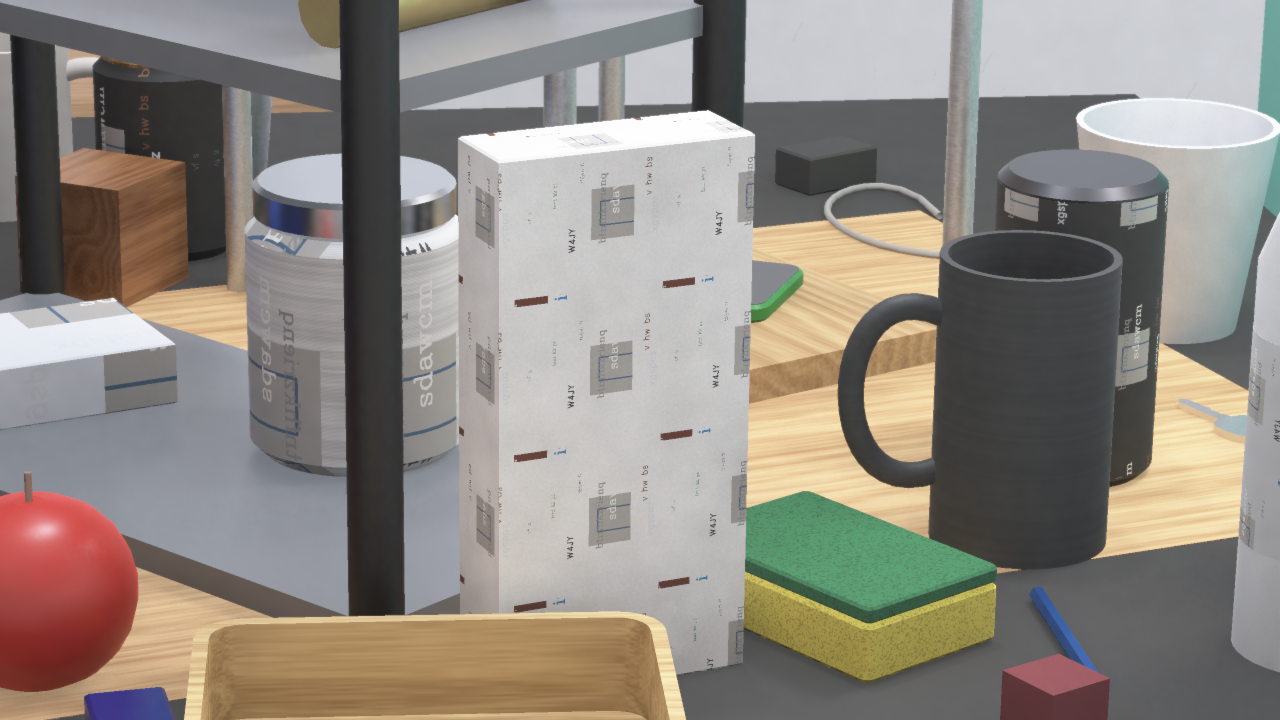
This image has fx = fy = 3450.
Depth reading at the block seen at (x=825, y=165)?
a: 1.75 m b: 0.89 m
a
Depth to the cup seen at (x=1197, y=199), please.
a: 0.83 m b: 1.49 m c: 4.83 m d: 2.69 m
b
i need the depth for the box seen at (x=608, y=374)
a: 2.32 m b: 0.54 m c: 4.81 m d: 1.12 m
d
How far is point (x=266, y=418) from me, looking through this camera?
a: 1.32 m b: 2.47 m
a
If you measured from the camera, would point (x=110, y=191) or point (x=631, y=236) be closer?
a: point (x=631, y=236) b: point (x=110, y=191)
a
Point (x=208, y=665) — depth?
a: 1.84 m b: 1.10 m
b
